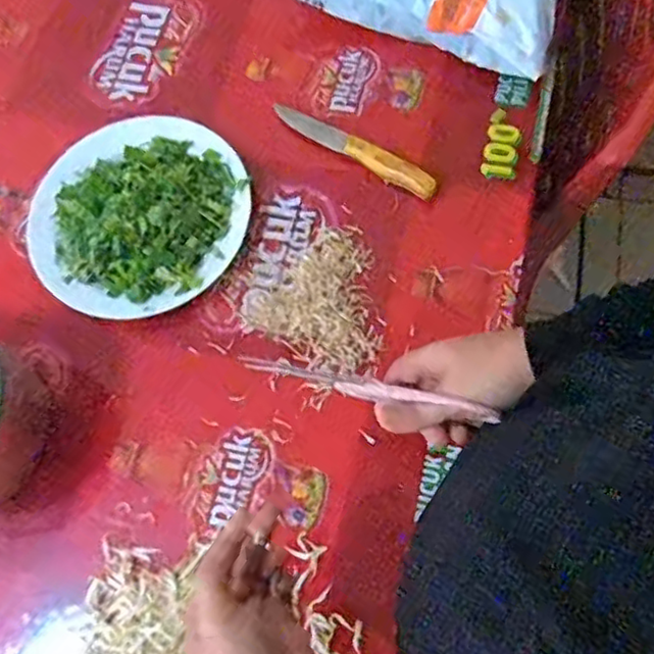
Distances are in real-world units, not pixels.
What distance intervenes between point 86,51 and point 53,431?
17.07 inches

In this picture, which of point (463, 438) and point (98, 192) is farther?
point (98, 192)

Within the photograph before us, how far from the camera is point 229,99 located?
29.27 inches

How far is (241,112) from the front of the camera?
0.734 metres

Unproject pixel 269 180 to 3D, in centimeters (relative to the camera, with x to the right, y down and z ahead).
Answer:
(-5.8, -15.4, 69.8)

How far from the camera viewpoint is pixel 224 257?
65.3 centimetres

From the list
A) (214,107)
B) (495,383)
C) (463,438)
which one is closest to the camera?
(495,383)

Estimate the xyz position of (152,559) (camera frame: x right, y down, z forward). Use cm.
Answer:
(-14.5, 19.5, 58.5)

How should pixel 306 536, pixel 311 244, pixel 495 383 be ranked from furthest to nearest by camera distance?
pixel 311 244
pixel 306 536
pixel 495 383

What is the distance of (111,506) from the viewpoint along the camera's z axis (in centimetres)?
61.2

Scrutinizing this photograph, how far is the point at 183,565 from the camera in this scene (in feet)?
1.897

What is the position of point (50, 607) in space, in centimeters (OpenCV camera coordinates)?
(-23.0, 23.5, 59.3)

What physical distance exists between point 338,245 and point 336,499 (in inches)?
9.45

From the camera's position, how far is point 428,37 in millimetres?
687

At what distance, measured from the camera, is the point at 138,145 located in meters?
0.706

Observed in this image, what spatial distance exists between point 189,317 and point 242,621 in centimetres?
32.3

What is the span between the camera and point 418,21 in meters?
0.679

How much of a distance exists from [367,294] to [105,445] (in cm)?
27.8

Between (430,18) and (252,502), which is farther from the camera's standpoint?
(430,18)

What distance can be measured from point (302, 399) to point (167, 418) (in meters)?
0.127

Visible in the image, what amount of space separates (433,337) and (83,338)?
1.121ft

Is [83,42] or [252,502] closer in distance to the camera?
[252,502]

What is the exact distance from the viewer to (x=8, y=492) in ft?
2.055
